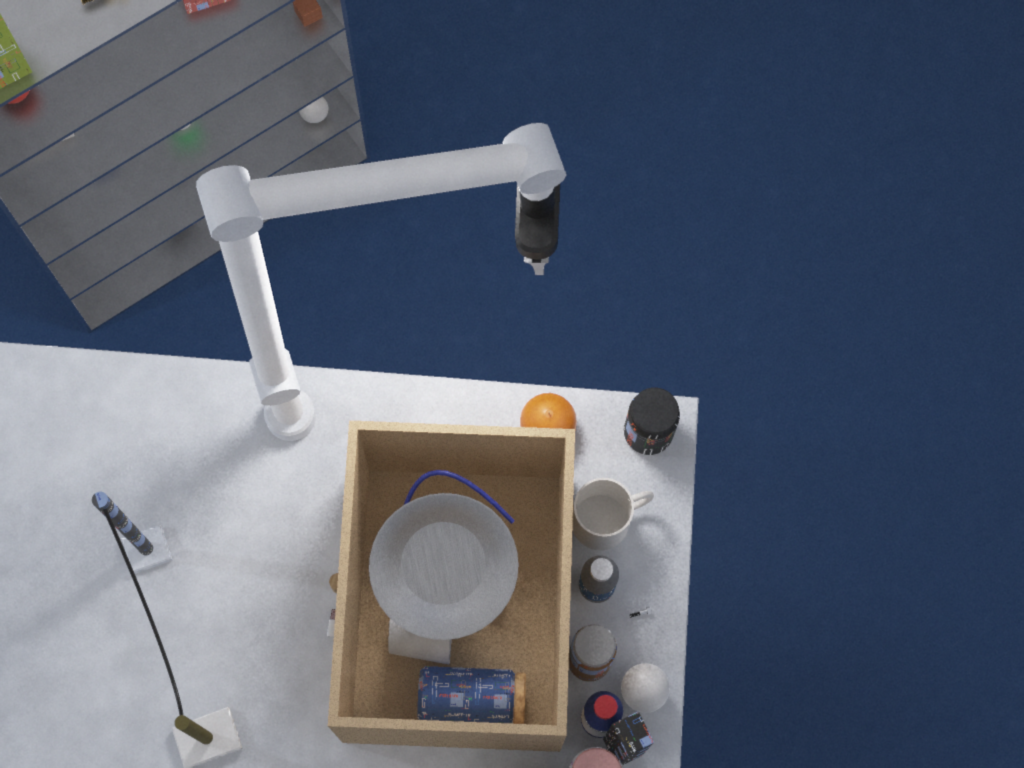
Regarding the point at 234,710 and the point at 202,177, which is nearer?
the point at 202,177

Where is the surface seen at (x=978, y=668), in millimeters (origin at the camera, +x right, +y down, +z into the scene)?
(872, 532, 3163)

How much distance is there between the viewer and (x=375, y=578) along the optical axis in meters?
2.236

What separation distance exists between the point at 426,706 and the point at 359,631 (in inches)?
6.55

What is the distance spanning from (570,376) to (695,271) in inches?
13.26

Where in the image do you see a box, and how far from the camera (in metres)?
(628,738), 2.150 metres

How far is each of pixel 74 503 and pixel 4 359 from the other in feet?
0.815

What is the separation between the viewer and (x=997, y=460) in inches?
129.28

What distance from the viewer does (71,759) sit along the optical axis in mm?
2323

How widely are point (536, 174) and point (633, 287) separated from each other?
1538mm

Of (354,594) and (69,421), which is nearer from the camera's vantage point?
(354,594)

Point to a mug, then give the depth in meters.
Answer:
(605,512), 2.430 meters

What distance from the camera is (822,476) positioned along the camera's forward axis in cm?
327.1

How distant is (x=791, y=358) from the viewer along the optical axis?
10.965 feet

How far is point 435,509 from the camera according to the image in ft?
7.355

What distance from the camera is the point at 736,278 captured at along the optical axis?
339.2cm

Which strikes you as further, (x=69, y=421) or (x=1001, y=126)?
(x=1001, y=126)

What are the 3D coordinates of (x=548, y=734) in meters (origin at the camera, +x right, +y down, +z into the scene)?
(0.046, 0.440, 2.123)

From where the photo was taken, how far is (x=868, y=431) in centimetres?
329.9
